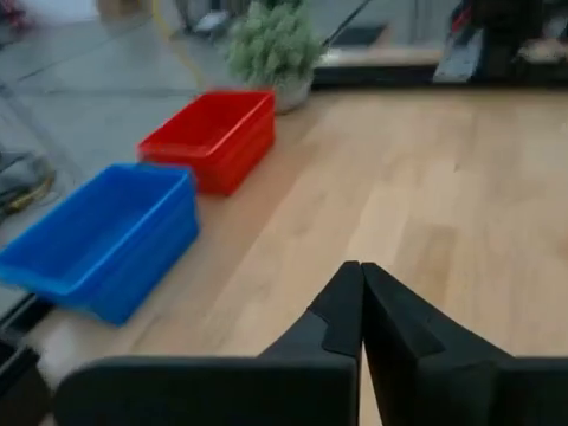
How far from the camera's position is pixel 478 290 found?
28.8 cm

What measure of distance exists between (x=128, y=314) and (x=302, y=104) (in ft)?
1.35

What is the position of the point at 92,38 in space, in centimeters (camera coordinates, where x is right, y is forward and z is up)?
(-233.7, 496.6, 215.1)

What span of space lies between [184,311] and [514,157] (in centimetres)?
37.5

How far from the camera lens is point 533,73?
49.3 cm

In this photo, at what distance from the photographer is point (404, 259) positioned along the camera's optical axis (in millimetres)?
330

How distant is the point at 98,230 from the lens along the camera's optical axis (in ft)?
1.40

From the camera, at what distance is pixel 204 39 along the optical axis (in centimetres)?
398.4

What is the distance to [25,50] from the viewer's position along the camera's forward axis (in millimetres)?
5003

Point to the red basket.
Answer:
(211,136)

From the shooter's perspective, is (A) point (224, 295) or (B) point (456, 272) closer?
(B) point (456, 272)

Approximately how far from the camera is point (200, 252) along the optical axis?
404 millimetres

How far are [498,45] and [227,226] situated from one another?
437mm

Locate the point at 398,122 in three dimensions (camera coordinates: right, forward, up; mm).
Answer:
(157, 512, 124)

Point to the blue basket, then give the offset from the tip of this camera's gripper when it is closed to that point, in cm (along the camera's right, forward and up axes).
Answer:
(101, 238), offset (-21.4, 32.0, -0.7)

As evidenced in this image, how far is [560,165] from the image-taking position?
1.217 feet

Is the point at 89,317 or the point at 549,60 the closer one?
the point at 89,317

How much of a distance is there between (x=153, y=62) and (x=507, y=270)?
4.39m

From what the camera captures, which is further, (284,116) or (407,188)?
(284,116)
